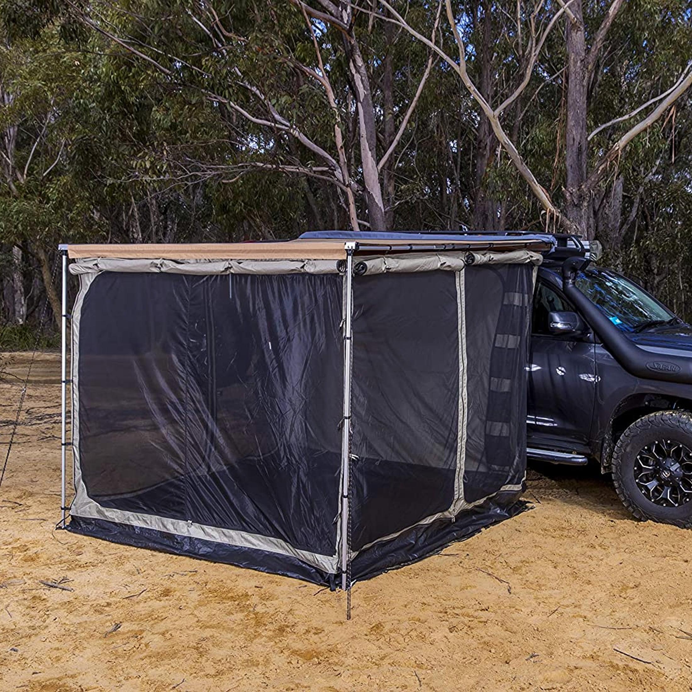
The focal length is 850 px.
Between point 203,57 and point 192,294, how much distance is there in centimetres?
997

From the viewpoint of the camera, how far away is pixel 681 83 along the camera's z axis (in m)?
11.2

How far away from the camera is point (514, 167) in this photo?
1427 centimetres

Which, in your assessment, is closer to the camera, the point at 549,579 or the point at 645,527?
the point at 549,579

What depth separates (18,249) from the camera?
96.1ft

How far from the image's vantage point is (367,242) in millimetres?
4887

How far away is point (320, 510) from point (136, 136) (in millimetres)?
13931

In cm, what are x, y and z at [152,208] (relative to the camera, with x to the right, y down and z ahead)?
(-519, -369, 2264)

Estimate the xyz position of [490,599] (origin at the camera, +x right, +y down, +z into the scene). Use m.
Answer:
(0.89, 1.56, 5.20)

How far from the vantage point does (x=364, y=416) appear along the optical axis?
530 cm

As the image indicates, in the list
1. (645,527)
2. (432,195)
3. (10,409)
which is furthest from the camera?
(432,195)

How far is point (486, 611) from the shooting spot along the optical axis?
501 centimetres

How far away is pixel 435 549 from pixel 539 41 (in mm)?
9292

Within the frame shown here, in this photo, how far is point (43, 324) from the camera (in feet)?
86.3

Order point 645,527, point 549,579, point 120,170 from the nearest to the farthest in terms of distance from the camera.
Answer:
point 549,579 → point 645,527 → point 120,170

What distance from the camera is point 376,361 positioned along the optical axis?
541cm

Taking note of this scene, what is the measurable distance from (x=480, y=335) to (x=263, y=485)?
2.09 m

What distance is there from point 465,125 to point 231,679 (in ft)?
63.7

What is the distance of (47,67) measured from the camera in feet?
58.5

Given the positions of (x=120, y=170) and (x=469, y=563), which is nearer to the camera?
(x=469, y=563)

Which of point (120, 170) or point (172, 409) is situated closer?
point (172, 409)

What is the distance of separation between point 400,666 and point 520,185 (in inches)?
473

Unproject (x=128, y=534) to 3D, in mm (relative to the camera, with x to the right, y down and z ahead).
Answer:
(-1607, 1393, 6250)
